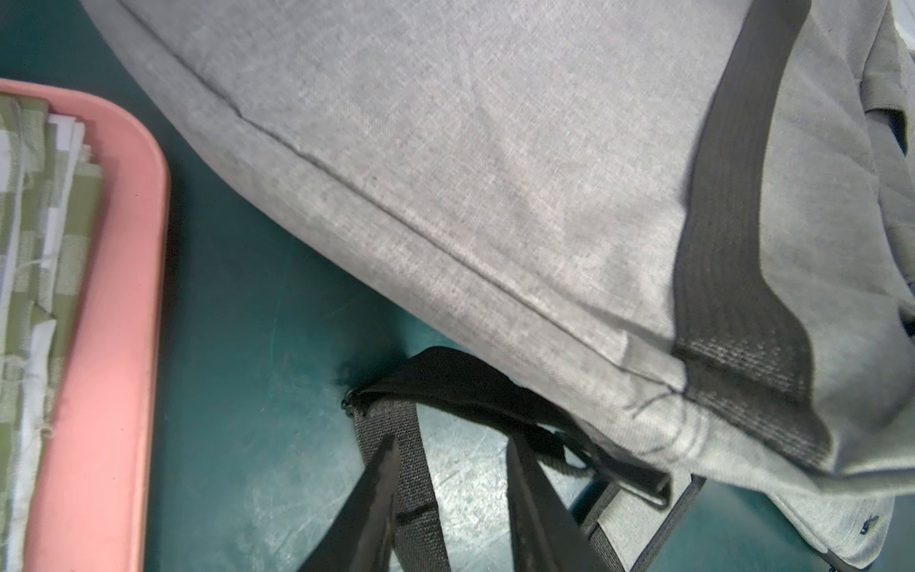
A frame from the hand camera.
How far are the gripper fingertips from the pink tray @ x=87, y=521? In inches, please. -> Around 6.2 in
In the gripper's frame, what is the left/right and up/down move toward the bag @ x=617, y=185? In inches, please. -> Right: 2.2 in and up: 2.6 in
